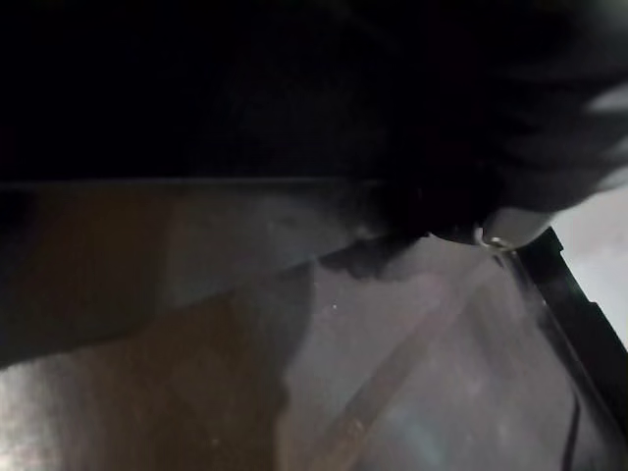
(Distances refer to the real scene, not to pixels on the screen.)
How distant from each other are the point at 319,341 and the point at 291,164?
0.136 feet

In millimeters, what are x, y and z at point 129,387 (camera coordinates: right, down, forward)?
(-26, 19, 40)

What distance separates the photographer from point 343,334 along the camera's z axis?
0.226ft

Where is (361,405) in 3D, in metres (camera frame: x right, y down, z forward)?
(0.009, 0.036, 0.067)

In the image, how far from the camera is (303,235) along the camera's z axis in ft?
0.24

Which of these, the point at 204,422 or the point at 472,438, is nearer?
the point at 204,422

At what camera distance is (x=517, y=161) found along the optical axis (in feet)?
0.21

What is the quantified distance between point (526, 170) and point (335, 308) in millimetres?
51

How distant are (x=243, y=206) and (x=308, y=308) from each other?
2.6 cm

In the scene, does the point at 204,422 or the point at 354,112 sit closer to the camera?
the point at 204,422

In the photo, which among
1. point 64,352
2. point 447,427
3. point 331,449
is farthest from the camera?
point 447,427

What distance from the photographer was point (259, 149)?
0.202ft

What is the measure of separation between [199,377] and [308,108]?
53mm

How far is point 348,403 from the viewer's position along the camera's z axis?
0.06 meters

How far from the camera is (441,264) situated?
4.36 inches

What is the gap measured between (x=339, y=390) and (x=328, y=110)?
60 millimetres

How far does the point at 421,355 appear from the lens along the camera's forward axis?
87 millimetres

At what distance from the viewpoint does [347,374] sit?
6.5cm

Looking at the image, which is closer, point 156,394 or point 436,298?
point 156,394

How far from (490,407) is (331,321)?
7.6 centimetres

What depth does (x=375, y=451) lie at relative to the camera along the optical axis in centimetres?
6.9

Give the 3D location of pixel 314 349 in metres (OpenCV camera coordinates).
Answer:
(-0.002, 0.022, 0.062)

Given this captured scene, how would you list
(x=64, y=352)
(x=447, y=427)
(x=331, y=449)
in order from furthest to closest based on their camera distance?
(x=447, y=427) → (x=331, y=449) → (x=64, y=352)
